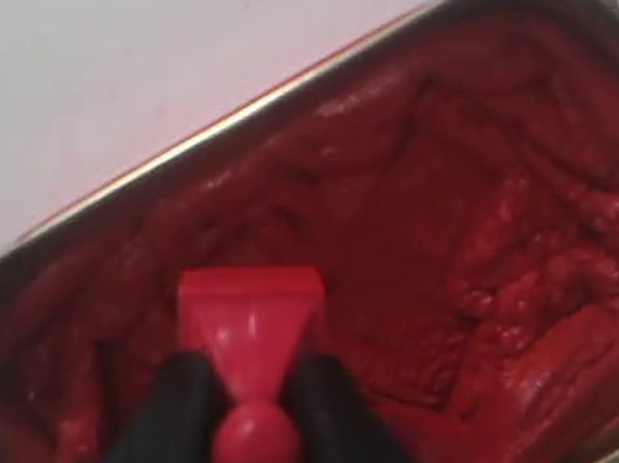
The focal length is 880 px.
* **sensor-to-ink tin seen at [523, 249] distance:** 156 millimeters.
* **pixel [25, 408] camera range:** 144 millimeters.
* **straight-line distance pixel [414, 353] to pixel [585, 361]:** 29 millimeters.
